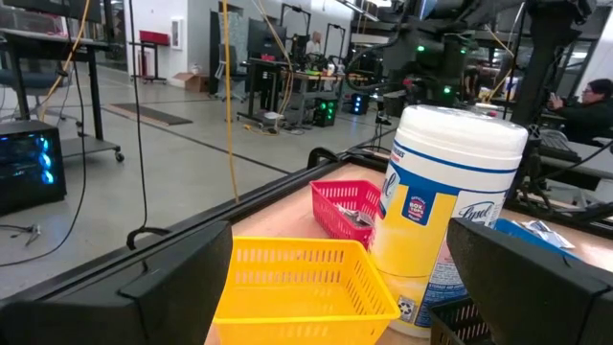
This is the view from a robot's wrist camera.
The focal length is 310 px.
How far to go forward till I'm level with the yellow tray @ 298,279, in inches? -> In the gripper's forward direction, the gap from the tips to the yellow tray @ 298,279 measures 7.5in.
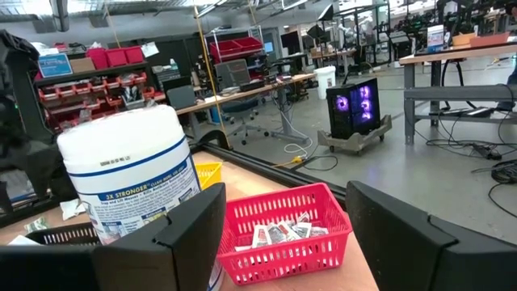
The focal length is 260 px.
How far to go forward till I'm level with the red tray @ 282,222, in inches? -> In the gripper's forward direction, the gap from the tips to the red tray @ 282,222 measures 7.7in.
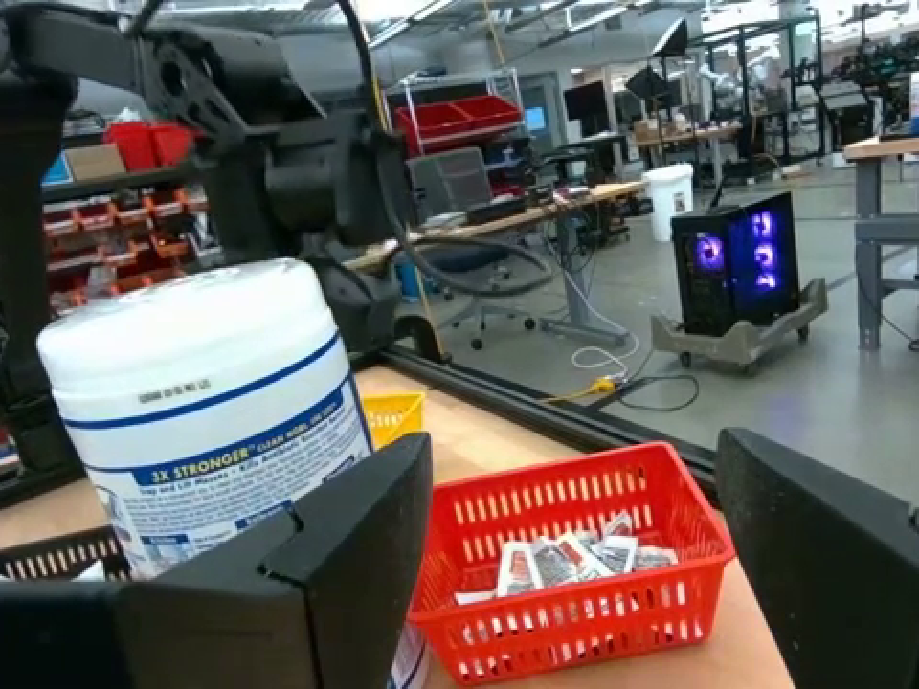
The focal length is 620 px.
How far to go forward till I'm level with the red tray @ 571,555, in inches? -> In the gripper's forward direction, the gap from the tips to the red tray @ 571,555 measures 7.0in.
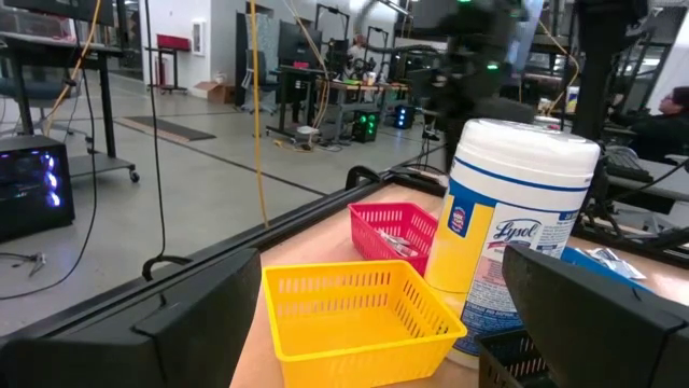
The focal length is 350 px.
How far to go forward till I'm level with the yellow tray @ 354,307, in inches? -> In the gripper's forward direction, the gap from the tips to the yellow tray @ 354,307 measures 7.7in.
